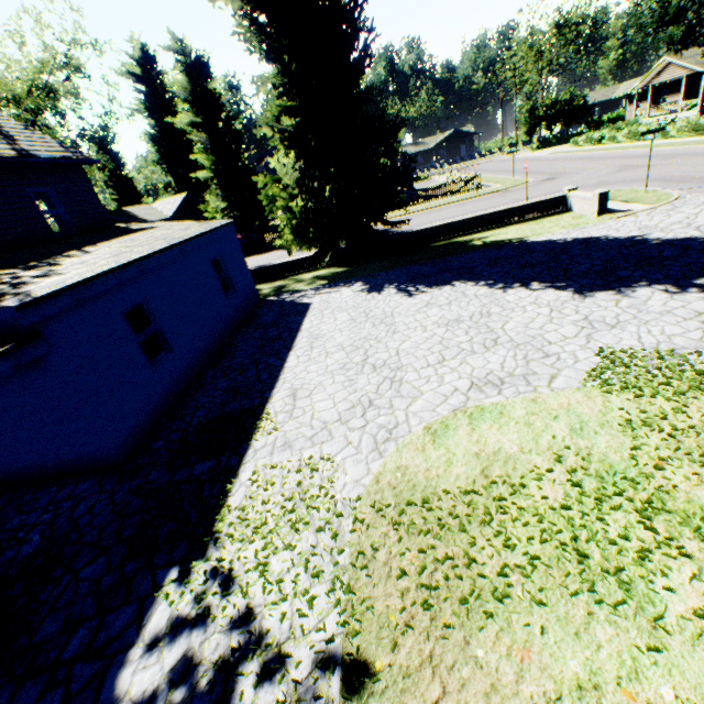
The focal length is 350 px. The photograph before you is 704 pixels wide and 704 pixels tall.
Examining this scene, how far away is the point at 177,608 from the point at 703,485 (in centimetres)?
630

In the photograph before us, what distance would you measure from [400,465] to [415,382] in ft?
7.38

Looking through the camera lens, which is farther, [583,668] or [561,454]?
[561,454]

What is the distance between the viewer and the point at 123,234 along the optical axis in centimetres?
1209

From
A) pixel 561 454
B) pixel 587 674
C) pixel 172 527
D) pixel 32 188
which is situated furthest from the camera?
pixel 32 188

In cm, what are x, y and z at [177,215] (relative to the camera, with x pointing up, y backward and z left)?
(1734, -4456, 2207)

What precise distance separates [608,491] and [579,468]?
1.38 ft

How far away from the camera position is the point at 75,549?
5.46m

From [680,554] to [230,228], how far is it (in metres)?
15.3

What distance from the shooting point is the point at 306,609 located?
3875 mm

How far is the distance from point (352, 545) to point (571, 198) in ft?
59.9

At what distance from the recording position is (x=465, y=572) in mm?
3738

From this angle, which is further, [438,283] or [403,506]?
[438,283]

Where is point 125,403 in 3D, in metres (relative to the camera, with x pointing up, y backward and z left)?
(-1.10, -7.58, 4.87)

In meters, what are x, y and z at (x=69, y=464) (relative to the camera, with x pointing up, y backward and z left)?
(-2.33, -7.26, 5.82)

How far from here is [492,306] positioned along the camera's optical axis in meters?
9.53

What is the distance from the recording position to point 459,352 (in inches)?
309

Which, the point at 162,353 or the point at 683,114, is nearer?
the point at 162,353

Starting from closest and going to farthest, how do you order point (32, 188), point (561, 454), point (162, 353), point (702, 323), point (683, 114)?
point (561, 454)
point (702, 323)
point (162, 353)
point (32, 188)
point (683, 114)

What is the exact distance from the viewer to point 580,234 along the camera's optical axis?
43.1ft

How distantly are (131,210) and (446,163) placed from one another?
2298 inches

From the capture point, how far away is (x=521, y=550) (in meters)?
3.88

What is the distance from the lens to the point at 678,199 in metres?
13.9
